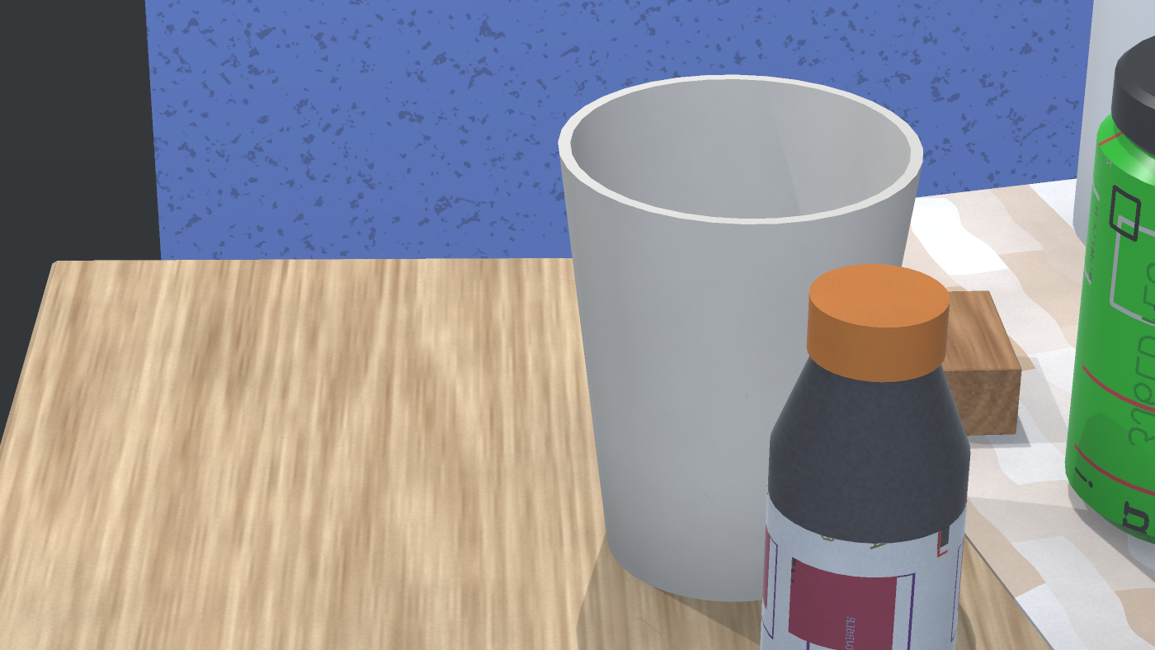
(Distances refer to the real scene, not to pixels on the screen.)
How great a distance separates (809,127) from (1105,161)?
75 mm

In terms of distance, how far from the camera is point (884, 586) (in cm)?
64.1

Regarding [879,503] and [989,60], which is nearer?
[879,503]

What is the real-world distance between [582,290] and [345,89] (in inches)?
22.40

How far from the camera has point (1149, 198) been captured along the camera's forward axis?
2.382ft

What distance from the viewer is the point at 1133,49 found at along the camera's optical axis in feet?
2.458

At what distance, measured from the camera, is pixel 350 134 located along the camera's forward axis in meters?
1.288

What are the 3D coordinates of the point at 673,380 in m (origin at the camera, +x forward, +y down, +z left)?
(0.712, 0.013, -0.023)

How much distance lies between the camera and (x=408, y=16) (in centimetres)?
126.3

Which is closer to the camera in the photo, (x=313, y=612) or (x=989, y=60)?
(x=313, y=612)

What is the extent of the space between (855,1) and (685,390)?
582 millimetres

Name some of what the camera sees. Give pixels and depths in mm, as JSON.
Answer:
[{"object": "bottle", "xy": [867, 473], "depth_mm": 630}]

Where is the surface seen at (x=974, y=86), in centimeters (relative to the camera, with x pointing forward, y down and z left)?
(128.6, -10.4, -17.2)

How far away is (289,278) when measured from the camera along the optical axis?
2.969 feet

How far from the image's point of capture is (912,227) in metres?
0.938

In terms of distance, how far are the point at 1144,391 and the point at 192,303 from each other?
296mm

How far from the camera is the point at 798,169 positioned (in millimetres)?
763
